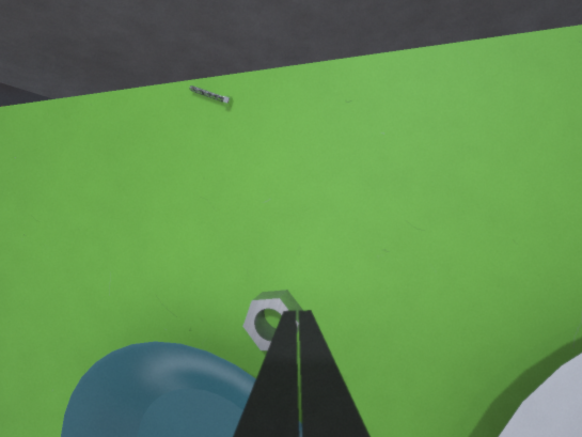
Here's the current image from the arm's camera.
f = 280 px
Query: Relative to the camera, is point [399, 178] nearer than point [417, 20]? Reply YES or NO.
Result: YES
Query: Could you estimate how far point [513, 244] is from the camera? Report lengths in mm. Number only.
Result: 118
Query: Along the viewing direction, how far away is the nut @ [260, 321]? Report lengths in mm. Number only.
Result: 146
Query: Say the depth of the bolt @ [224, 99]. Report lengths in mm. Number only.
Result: 146
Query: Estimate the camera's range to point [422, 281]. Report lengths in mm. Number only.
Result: 129
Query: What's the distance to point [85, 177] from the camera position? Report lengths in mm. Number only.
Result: 182
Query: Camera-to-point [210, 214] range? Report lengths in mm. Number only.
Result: 158
